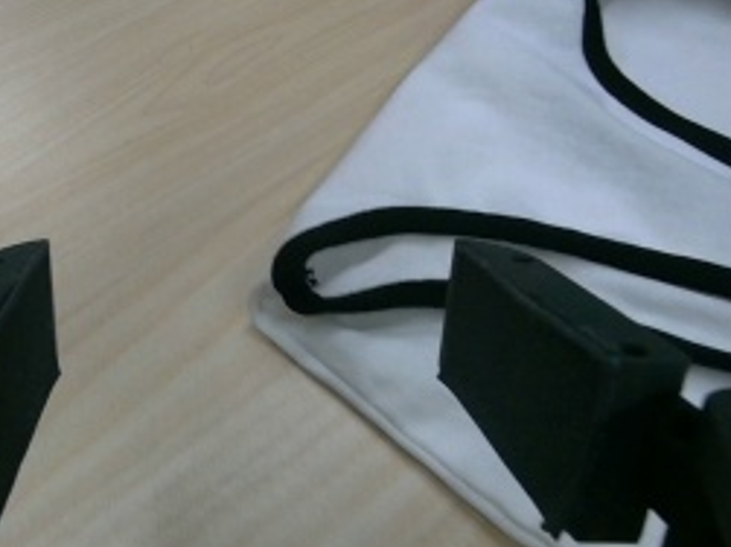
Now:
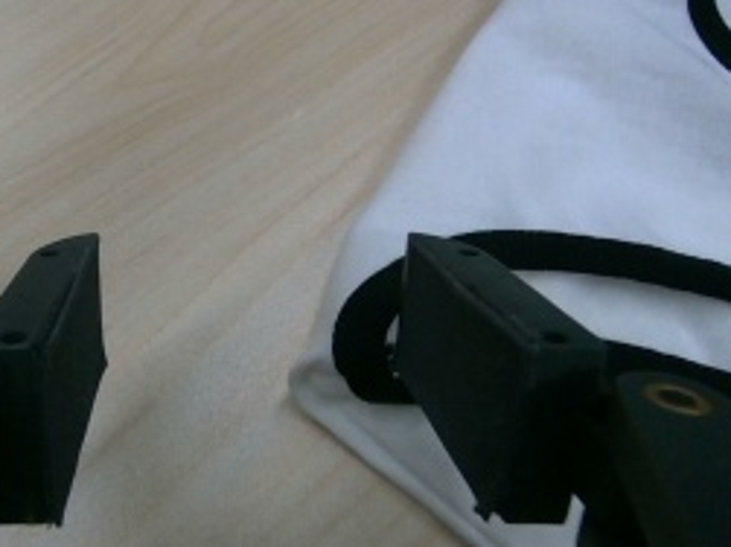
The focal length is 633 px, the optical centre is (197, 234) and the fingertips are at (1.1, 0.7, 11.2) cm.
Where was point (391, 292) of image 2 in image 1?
[320, 246]
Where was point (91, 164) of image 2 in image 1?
[120, 168]
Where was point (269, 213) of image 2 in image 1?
[245, 199]
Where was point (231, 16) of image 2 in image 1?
[231, 62]
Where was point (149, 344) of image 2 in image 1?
[150, 292]
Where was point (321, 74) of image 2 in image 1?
[295, 102]
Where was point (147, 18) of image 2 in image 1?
[168, 65]
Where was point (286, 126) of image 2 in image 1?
[265, 140]
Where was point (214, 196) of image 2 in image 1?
[206, 189]
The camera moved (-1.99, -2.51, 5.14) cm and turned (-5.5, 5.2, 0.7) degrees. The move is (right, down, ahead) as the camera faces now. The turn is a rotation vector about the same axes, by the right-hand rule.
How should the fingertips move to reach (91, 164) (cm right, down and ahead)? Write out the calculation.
Match in image 1: (120, 168)
Lens distortion: small
With the camera's turn undone = (120, 168) rotated by (5.5, -5.2, -0.7) degrees = (58, 106)
Disparity in y = 106 - 164 = -58 px
Pixels from centre = 106 - 234 = -128 px
Depth = (focal length * move down - pixels from centre * move ahead) / disparity = (633 * (-2.51) - (-128) * 5.14) / (-58) = (-1588.83 - (-657.92)) / (-58) = -930.91 / (-58) = 16.1 cm
Right of the camera = (x - centre x) * depth / focal length = (91 - 197) * 16.1 / 633 = -2.7 cm
Down from the camera = (y - centre y) * depth / focal length = (164 - 234) * 16.1 / 633 = -1.8 cm
Offset = (right, down, depth) - fingertips = (-2.7, -1.8, 16.1) - (1.1, 0.7, 11.2) = (-3.8, -2.5, 4.9) cm
Between the fingers? no
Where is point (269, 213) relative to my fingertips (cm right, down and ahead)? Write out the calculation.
Match in image 1: (245, 199)
Lens distortion: small
With the camera's turn undone = (245, 199) rotated by (5.5, -5.2, -0.7) degrees = (187, 137)
Disparity in x = 187 - 269 = -82 px
Pixels from centre = 187 - 197 = -10 px
Depth = (focal length * move right - pixels from centre * move ahead) / disparity = (633 * (-1.99) - (-10) * 5.14) / (-82) = (-1259.67 - (-51.4)) / (-82) = -1208.27 / (-82) = 14.7 cm
Right of the camera = (x - centre x) * depth / focal length = (269 - 197) * 14.7 / 633 = 1.7 cm
Down from the camera = (y - centre y) * depth / focal length = (213 - 234) * 14.7 / 633 = -0.5 cm
Offset = (right, down, depth) - fingertips = (1.7, -0.5, 14.7) - (1.1, 0.7, 11.2) = (0.6, -1.2, 3.5) cm
Between the fingers? no
